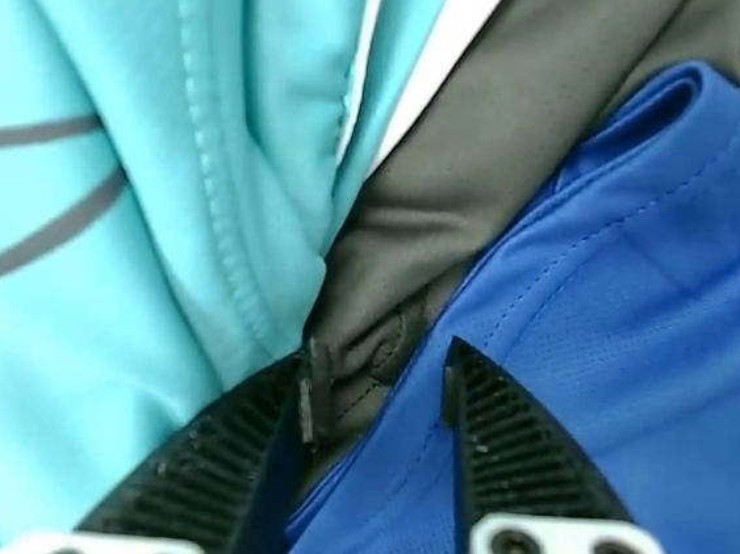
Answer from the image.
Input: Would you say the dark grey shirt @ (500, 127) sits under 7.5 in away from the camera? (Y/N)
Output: Y
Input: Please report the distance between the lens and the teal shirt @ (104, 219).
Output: ~3.1 in
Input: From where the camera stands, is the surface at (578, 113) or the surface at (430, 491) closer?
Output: the surface at (578, 113)
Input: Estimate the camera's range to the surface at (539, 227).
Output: ~4.7 in
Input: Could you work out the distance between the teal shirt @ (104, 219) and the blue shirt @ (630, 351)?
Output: ~4.4 in
